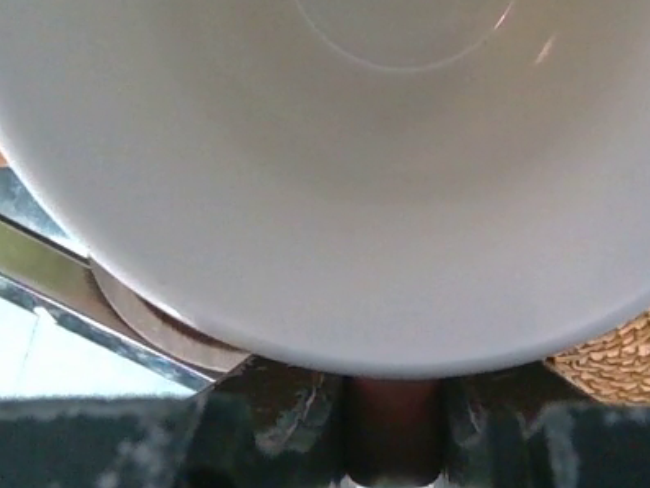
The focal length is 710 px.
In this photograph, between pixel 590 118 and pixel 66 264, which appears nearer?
pixel 590 118

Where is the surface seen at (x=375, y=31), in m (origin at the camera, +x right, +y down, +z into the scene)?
(0.011, -0.044, 0.142)

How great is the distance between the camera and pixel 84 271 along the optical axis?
0.771 ft

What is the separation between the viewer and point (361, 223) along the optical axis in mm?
100

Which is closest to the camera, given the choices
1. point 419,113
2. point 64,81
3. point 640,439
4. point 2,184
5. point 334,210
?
point 640,439

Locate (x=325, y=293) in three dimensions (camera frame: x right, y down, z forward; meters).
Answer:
(0.000, 0.006, 0.089)

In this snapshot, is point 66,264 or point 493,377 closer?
point 493,377

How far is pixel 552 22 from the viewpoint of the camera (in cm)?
11.8

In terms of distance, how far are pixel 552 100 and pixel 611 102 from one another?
0.01 meters

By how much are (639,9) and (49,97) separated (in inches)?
3.05

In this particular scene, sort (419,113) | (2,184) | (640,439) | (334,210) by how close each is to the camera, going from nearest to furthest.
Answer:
(640,439) < (334,210) < (419,113) < (2,184)

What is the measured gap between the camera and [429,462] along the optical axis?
0.10 meters

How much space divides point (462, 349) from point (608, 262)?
0.02 m

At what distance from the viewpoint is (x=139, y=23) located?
3.72 inches

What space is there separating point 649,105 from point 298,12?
0.07 metres

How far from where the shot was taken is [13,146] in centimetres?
7.4

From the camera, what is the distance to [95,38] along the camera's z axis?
3.37 inches

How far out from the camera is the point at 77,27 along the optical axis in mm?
83

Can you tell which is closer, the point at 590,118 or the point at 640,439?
the point at 640,439

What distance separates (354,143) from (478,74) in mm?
33

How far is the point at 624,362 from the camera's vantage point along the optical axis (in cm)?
21.5

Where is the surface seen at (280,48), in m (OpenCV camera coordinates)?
(-0.008, -0.036, 0.128)

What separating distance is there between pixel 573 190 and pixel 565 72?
27 mm
